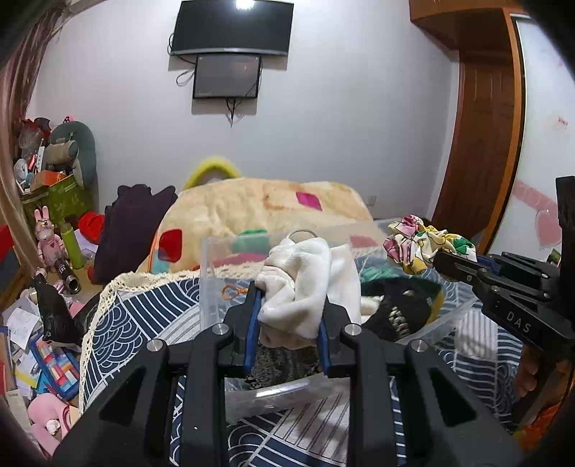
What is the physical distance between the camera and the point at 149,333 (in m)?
0.182

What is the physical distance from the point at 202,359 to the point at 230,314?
0.031 metres

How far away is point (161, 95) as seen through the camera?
1014 millimetres

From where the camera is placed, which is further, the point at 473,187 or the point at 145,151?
the point at 473,187

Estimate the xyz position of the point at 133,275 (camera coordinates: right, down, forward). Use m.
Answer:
(-0.211, 0.058, 0.245)

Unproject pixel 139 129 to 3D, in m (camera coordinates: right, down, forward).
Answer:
(-0.952, -0.661, 1.074)

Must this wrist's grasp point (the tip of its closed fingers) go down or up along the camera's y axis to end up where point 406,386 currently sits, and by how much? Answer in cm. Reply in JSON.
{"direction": "down", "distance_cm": 1.9}

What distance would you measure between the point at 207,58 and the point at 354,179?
1.373m

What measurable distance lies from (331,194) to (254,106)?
2.831ft

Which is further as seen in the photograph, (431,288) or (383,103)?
(383,103)

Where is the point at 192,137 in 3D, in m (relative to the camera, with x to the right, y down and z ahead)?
(-0.606, -0.603, 1.216)

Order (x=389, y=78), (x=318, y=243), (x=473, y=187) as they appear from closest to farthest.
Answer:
1. (x=318, y=243)
2. (x=389, y=78)
3. (x=473, y=187)

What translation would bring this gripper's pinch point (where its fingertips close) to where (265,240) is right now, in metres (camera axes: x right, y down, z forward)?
(-0.024, -0.027, 0.100)

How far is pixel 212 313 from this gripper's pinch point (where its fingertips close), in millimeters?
60

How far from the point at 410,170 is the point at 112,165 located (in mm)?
2432

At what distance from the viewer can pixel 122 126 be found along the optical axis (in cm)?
101.3

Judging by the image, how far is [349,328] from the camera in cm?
7.7

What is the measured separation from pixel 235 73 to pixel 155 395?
1.412 metres

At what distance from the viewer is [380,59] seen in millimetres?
1194

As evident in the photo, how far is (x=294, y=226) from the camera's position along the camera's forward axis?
580 millimetres

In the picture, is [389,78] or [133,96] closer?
[133,96]

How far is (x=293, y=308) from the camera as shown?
0.091 metres

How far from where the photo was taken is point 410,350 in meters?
0.062

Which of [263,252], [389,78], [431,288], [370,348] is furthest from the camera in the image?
[389,78]

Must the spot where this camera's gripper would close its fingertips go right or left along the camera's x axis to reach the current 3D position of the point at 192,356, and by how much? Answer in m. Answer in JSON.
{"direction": "left", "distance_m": 0.032}

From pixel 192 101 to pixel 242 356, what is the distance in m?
1.459

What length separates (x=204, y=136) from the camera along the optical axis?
123.8cm
